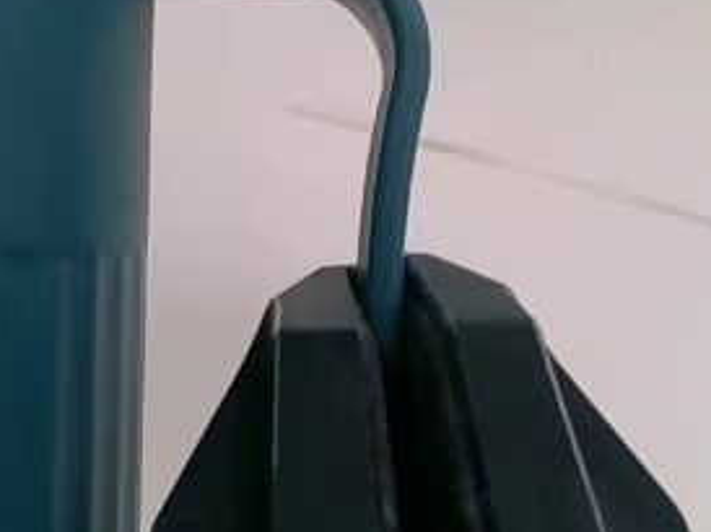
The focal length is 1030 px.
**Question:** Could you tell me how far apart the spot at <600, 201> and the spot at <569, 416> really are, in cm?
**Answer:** 18.8 centimetres

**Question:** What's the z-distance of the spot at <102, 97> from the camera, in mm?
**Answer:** 85 millimetres

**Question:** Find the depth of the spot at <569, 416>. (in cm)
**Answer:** 7.2 centimetres

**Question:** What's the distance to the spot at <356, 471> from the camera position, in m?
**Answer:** 0.065 metres

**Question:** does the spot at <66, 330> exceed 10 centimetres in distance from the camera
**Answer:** no

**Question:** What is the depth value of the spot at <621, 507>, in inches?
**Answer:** 2.6 inches

